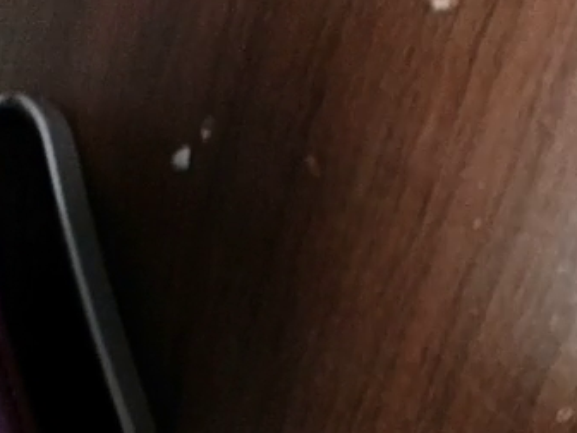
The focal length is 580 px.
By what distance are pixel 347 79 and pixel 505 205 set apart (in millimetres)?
27

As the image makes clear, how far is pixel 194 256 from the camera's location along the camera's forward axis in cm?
8.8

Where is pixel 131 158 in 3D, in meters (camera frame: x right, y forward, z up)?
(-0.025, 0.091, 0.010)

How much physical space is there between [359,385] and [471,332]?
0.02 m

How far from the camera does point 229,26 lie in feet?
0.28

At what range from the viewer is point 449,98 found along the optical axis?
0.07 meters

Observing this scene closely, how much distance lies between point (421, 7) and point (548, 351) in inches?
1.99

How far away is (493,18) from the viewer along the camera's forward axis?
72mm

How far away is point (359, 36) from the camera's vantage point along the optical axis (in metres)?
0.08

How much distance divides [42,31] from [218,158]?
4.4 centimetres

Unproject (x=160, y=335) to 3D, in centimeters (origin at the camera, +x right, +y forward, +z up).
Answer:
(-2.1, 9.1, -1.9)

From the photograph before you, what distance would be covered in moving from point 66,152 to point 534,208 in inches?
2.83

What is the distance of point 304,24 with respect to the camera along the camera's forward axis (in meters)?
0.08

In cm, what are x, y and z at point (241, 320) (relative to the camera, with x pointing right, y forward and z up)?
(-0.7, 8.6, -1.6)

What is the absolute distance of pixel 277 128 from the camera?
82 millimetres

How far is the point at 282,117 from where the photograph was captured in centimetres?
8.2

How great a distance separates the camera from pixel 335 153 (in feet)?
0.26

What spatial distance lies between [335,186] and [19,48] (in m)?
0.07
